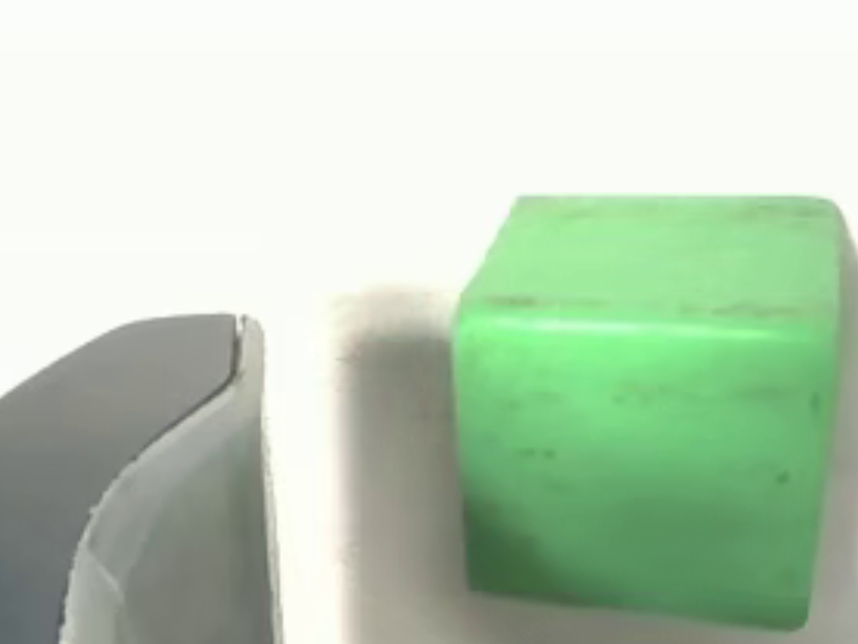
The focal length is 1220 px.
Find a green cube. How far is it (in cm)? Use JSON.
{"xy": [651, 409], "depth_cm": 12.8}
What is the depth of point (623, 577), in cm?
14.0
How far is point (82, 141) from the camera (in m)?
0.187
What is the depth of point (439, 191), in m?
0.169
